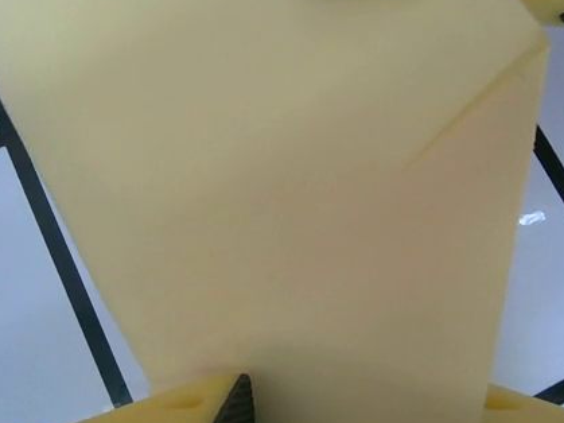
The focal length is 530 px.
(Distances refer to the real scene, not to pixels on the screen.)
Distance (pixel (58, 224), pixel (335, 20)):
7.1 centimeters.
straight-line distance pixel (128, 241) to pixel (327, 127):
4.6 centimeters.
distance from camera to pixel (115, 212):
11.0 centimeters.
pixel (333, 116) range from camera:
10.0 centimeters.
pixel (128, 241) depth (from camera):
10.9 centimeters.
